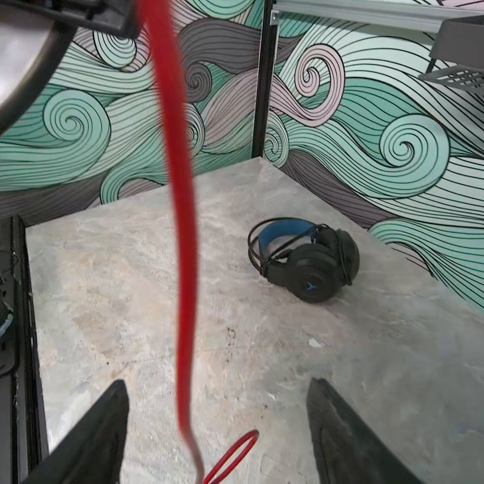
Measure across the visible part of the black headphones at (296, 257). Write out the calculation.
Actual size ≈ 22.8 cm
Edges: (247, 242), (355, 275)
Apparent size = √((355 − 247)² + (275 − 242)²) = 113 px
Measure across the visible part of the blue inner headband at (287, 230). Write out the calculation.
Actual size ≈ 12.3 cm
Edges: (258, 245), (308, 221)
Apparent size = √((308 − 258)² + (245 − 221)²) = 55 px
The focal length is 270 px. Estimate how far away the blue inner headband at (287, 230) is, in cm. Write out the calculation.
Depth = focal length × actual size / apparent size = 270 × 12.3 / 55 = 60.4 cm
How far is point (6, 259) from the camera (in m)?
0.58
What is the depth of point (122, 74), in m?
0.64
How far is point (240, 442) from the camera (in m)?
0.35
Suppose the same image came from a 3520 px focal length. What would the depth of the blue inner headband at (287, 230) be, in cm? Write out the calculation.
Depth = focal length × actual size / apparent size = 3520 × 12.3 / 55 = 787.2 cm
